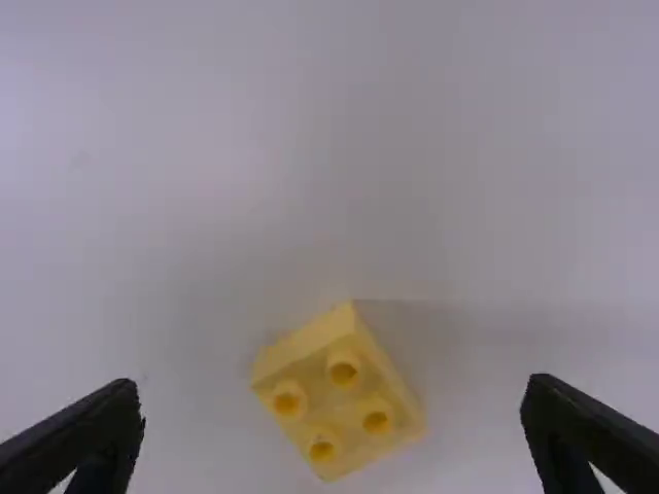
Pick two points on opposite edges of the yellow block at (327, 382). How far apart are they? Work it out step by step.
Actual span ≈ 4.1 cm
Opposite edges: (292, 331), (379, 457)
Span in pixels = √((379 − 292)² + (457 − 331)²) = 153 px
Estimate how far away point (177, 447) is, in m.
0.131
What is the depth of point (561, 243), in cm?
11.1
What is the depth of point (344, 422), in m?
0.101
